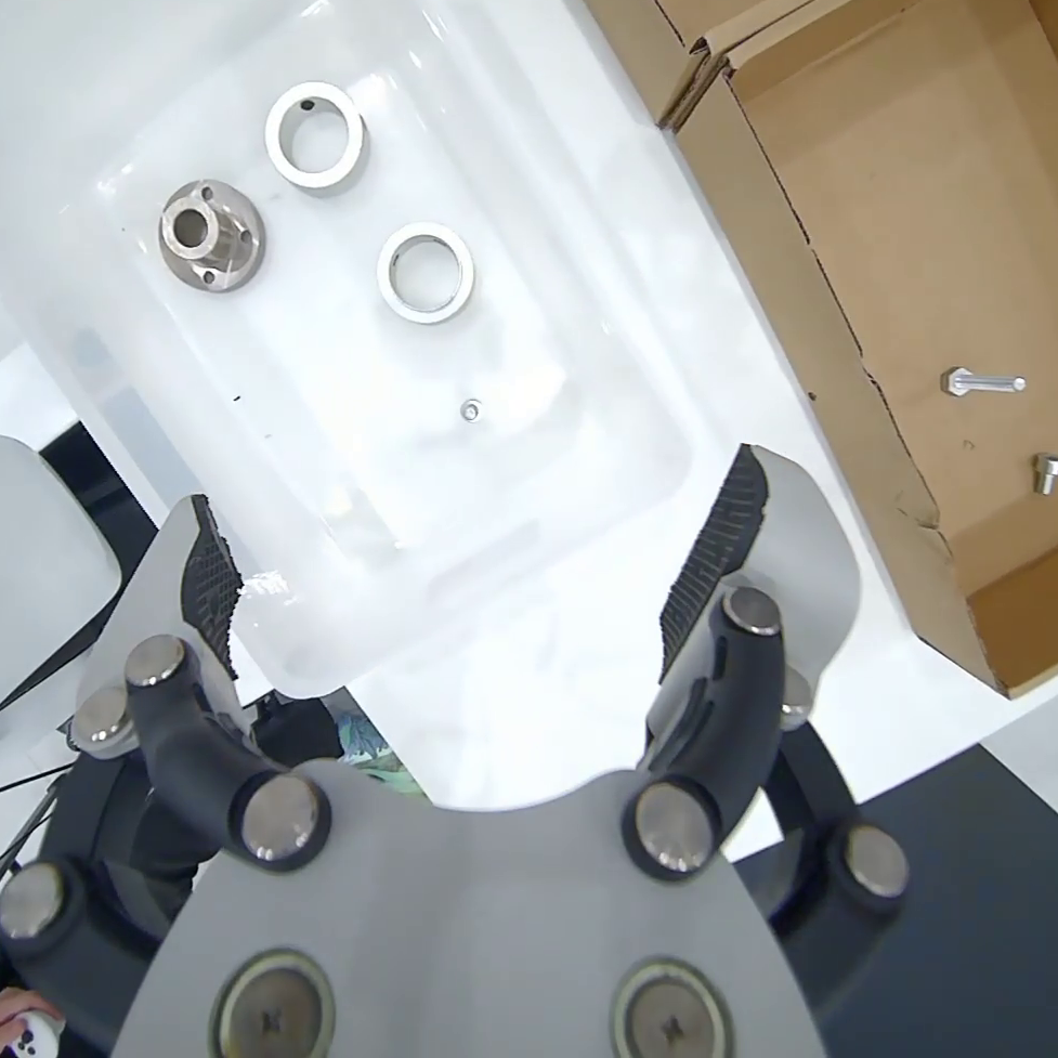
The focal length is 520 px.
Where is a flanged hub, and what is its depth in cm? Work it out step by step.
Location: (212, 236)
Edges: (211, 180), (211, 291)
Size in the image = 291 - 180 = 111 px
True size ≈ 5.5 cm
Depth = focal length * true size / size in the image = 520 * 5.5 / 111 = 25.8 cm
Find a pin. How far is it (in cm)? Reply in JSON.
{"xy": [985, 382], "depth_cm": 25.4}
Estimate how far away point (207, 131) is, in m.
0.266
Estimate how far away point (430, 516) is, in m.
0.302
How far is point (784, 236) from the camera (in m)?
0.210
